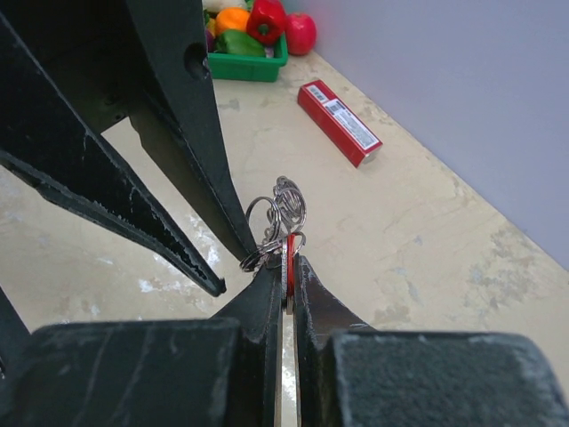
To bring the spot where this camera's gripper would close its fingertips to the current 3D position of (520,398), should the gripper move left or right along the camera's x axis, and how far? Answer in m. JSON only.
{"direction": "right", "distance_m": 0.021}

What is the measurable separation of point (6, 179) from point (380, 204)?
597 mm

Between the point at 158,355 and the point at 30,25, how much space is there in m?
0.091

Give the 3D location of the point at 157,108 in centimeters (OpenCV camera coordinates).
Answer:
(-3.8, -3.1, 9.9)

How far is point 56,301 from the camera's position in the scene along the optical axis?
46.1 cm

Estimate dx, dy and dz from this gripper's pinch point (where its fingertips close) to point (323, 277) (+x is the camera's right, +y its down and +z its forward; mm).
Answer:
(50, 73, 390)

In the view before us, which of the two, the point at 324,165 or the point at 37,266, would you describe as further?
the point at 324,165

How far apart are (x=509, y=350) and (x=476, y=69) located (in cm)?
63.9

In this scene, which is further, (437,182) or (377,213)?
(437,182)

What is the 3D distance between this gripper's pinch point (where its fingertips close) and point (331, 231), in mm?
433

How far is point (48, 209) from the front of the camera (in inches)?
20.21

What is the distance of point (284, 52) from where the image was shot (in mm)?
660

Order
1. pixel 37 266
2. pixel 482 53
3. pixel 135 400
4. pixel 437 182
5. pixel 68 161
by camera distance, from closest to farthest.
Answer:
pixel 135 400, pixel 68 161, pixel 37 266, pixel 482 53, pixel 437 182

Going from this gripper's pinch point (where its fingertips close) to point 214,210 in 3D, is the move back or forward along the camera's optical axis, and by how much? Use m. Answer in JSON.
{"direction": "back", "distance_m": 0.027}

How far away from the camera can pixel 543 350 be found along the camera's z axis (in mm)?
546

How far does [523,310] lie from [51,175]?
67.8cm

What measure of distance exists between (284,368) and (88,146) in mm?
446

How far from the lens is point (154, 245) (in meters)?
0.111

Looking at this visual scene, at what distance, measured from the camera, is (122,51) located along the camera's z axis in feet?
0.304

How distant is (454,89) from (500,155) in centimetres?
13.8

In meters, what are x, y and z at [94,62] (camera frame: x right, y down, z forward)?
(-0.059, -0.046, 0.103)

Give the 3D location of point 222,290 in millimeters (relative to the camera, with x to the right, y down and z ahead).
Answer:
(-26, 27, 132)

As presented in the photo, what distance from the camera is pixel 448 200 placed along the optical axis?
0.648 metres

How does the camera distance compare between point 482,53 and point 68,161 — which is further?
point 482,53

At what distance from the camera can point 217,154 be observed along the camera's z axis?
0.111 metres

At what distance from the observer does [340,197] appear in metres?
0.610

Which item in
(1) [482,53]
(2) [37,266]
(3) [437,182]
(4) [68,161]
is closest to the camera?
(4) [68,161]
